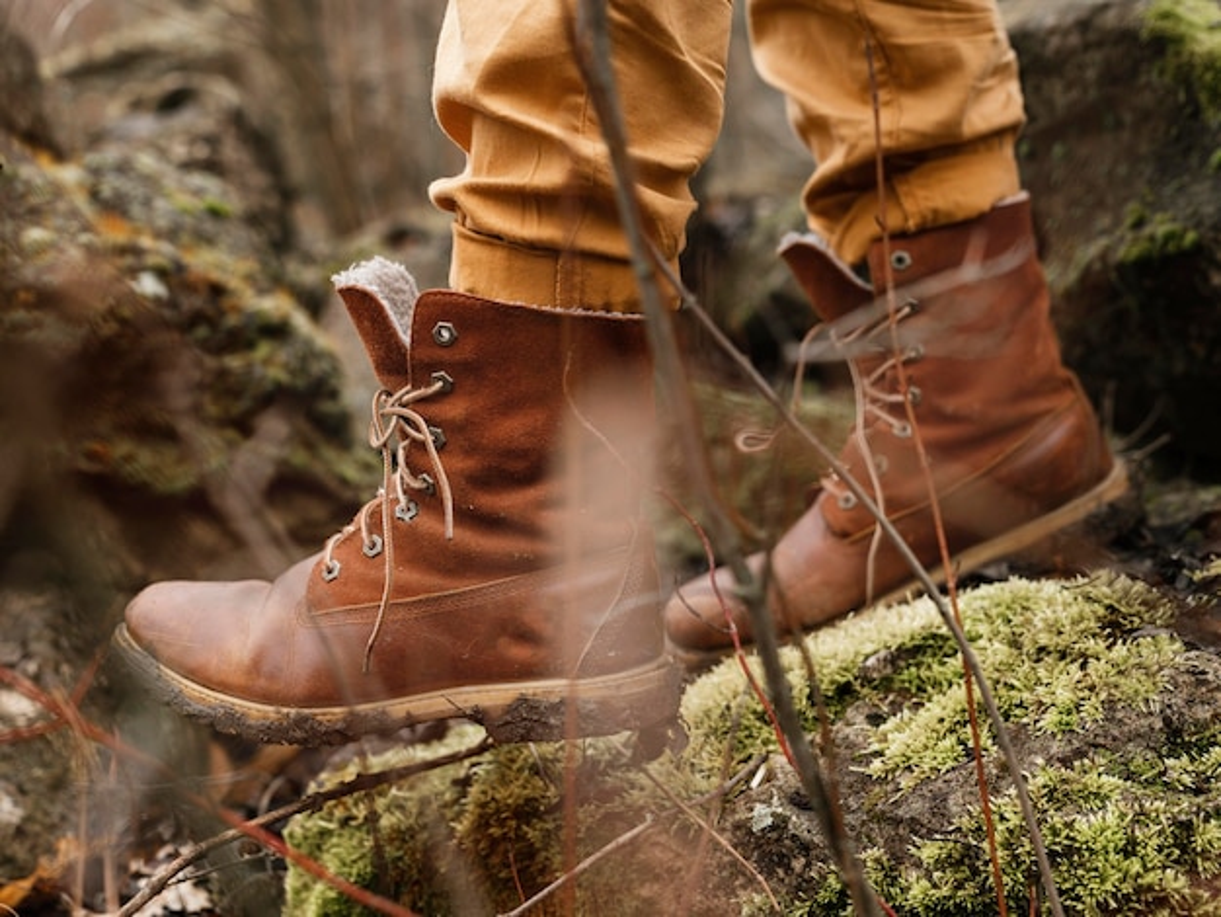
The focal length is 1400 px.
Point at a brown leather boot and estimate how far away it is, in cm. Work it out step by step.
Position in the image: (451, 545)
Edge pixels: (236, 732), (646, 369)
Size in pixels = √((646 − 236)² + (732 − 369)²) = 548 px
Physical size ≈ 28.7 cm
Depth = focal length × physical size / size in pixels = 1400 × 28.7 / 548 = 73.3 cm
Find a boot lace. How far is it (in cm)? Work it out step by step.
Position in the image: (394, 482)
Edge pixels: (367, 670), (433, 373)
Size in pixels = √((433 − 367)² + (670 − 373)²) = 304 px
Physical size ≈ 16.0 cm
Depth = focal length × physical size / size in pixels = 1400 × 16.0 / 304 = 73.7 cm
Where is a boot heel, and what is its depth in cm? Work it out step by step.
Position in the image: (590, 709)
Edge pixels: (472, 718), (679, 695)
Size in pixels = √((679 − 472)² + (718 − 695)²) = 208 px
Physical size ≈ 10.7 cm
Depth = focal length × physical size / size in pixels = 1400 × 10.7 / 208 = 72.0 cm
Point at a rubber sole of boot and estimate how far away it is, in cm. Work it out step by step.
Position in the image: (455, 703)
Edge pixels: (143, 683), (677, 707)
Size in pixels = √((677 − 143)² + (707 − 683)²) = 535 px
Physical size ≈ 27.9 cm
Depth = focal length × physical size / size in pixels = 1400 × 27.9 / 535 = 73.0 cm
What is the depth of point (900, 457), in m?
0.88
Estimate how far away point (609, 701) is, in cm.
72.1
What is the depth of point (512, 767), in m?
0.79
